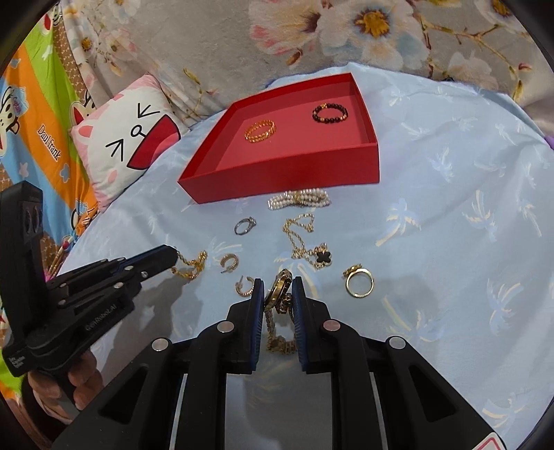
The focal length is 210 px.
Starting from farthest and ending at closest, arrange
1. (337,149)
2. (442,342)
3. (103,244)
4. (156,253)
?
1. (103,244)
2. (337,149)
3. (156,253)
4. (442,342)

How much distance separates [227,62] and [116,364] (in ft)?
2.05

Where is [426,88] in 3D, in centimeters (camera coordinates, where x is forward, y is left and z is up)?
(24.2, -26.0, 25.3)

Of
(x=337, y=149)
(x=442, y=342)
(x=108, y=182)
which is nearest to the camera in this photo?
(x=442, y=342)

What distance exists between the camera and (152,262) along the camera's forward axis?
146mm

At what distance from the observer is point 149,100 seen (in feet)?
1.56

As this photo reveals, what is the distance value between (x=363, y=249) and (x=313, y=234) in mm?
47

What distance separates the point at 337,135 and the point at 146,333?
1.108ft

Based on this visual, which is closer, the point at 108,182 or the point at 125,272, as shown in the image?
the point at 125,272

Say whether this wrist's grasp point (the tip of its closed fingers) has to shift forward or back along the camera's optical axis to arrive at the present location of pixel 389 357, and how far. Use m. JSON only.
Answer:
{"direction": "back", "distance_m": 0.071}

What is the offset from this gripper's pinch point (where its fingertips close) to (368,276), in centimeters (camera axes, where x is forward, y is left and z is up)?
(1.6, -6.5, 0.5)

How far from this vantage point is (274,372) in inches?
4.81

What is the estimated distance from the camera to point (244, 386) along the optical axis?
12.0cm

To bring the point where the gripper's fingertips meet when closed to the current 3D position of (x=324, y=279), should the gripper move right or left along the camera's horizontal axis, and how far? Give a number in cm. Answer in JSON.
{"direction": "right", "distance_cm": 3.4}

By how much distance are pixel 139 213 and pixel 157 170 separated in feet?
0.62

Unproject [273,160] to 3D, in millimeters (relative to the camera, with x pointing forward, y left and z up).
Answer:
(203, 5, 71)

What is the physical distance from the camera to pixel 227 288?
0.18 m

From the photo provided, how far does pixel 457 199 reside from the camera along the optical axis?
15.1 cm

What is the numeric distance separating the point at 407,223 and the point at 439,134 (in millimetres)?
165

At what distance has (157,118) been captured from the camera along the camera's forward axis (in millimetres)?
488

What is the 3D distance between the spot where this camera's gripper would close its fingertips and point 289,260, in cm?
5.3

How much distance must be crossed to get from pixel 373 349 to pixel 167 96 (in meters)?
0.83

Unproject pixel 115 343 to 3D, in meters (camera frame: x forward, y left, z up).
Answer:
(0.175, 0.195, -0.133)

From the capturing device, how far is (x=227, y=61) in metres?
0.39

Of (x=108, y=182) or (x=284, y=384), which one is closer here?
(x=284, y=384)

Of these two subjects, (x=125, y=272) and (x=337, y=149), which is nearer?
(x=125, y=272)

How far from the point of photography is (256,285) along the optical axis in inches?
4.40
